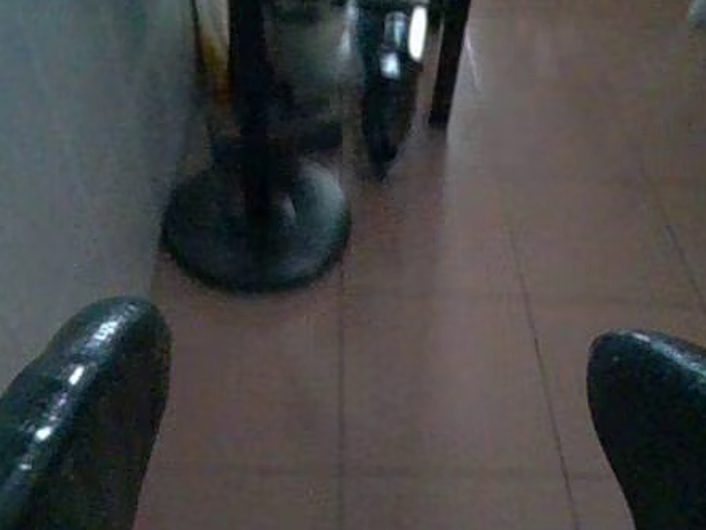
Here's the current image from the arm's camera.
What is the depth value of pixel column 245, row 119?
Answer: Approximately 888 mm.
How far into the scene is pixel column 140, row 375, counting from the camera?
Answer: Approximately 86 mm.
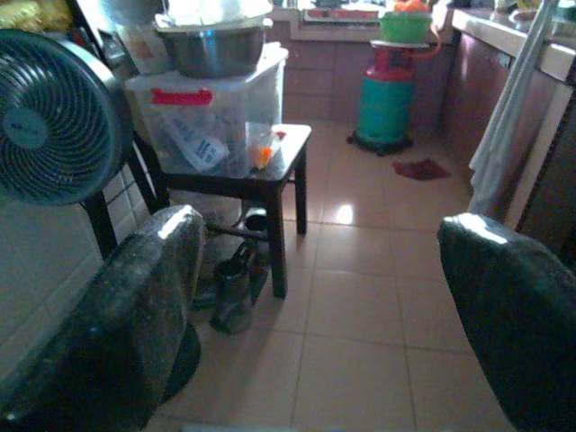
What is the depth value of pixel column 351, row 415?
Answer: Approximately 844 mm.
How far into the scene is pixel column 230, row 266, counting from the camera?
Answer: Approximately 1006 mm.
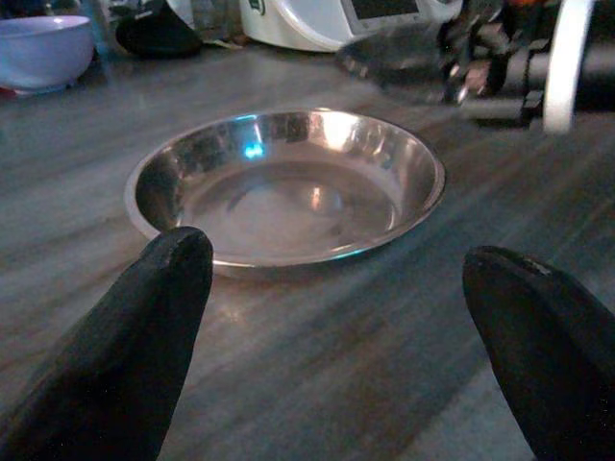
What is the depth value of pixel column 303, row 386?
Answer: Approximately 122 mm.
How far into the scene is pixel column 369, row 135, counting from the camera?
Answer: Approximately 236 mm.
